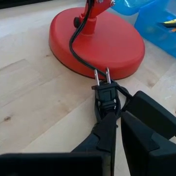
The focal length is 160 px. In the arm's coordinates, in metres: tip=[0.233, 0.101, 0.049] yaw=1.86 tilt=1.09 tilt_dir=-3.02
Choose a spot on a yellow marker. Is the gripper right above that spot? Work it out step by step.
Yellow marker: at (170, 21)
Where the gripper would land: (94, 147)
Error right in the picture ≈ 0.162 m
Error up in the picture ≈ 0.294 m
Picture right, in the arm's axes = (cos(yaw), sin(yaw)) = (cos(1.86), sin(1.86)) = (-0.285, 0.958)
Picture up, in the arm's axes = (-sin(yaw), cos(yaw)) = (-0.958, -0.285)
Move = error right * picture right + error up * picture up = 0.162 * (-0.285, 0.958) + 0.294 * (-0.958, -0.285) = (-0.328, 0.071) m
Target = tip + move = (0.233, 0.101) + (-0.328, 0.071) = (-0.095, 0.172) m
Length of the move = sqrt((-0.328)^2 + 0.071^2) = 0.336 m
Lined up (within 0.02 m)? 0.336 >= 0.02, so no
